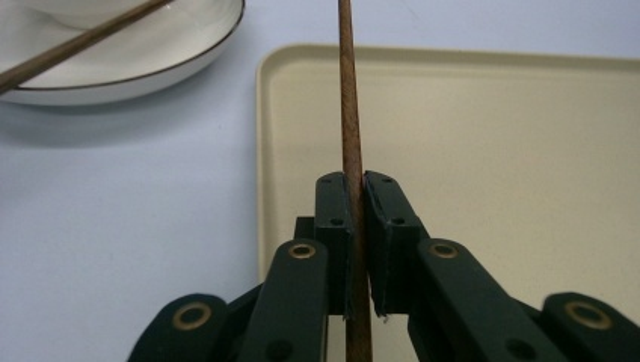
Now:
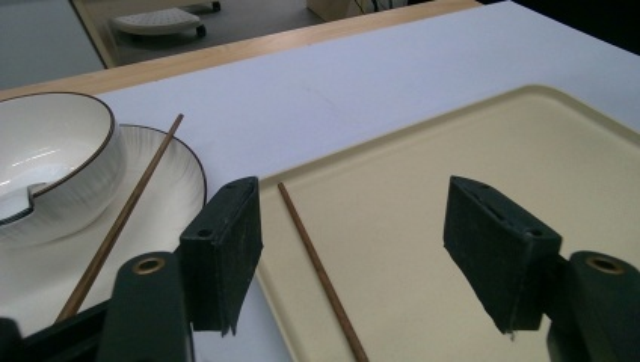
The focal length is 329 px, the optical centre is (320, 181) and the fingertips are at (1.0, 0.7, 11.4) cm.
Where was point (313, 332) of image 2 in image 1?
[295, 203]
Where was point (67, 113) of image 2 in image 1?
out of view
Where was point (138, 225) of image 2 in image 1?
[159, 42]
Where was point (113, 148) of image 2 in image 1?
out of view
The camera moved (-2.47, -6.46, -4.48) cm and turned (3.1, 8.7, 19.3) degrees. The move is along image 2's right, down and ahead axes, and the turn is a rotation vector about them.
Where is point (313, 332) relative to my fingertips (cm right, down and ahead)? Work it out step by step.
In image 1: (295, 203)
Lens distortion: small
Without the rotation = (295, 203) rotated by (-3.1, -8.7, -19.3) degrees = (256, 237)
Disparity in y = 237 − 332 = -95 px
Pixels from centre = 237 − 181 = 56 px
Depth = (focal length × move down − pixels from centre × move ahead) ÷ disparity = (329 × (-6.46) − 56 × (-4.48)) ÷ (-95) = (-2125.34 − (-250.88)) ÷ (-95) = -1874.46 ÷ (-95) = 19.7 cm
Right of the camera = (x − centre x) × depth ÷ focal length = (313 − 320) × 19.7 ÷ 329 = -0.4 cm
Down from the camera = (y − centre y) × depth ÷ focal length = (332 − 181) × 19.7 ÷ 329 = 9.0 cm
Offset = (right, down, depth) − fingertips = (-0.4, 9.0, 19.7) − (1.0, 0.7, 11.4) = (-1.4, 8.3, 8.3) cm
Is that point where the fingertips would close? no
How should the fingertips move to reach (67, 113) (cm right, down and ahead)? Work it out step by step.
In image 1: out of view, so can't triangulate
Estimated depth ≈ 23.9 cm
Right of the camera ≈ -18.6 cm
Down from the camera ≈ -5.0 cm
Offset = (right, down, depth) − fingertips = (-18.6, -5.0, 23.9) − (1.0, 0.7, 11.4) = (-19.6, -5.7, 12.5) cm
Is that point where the fingertips would close? no
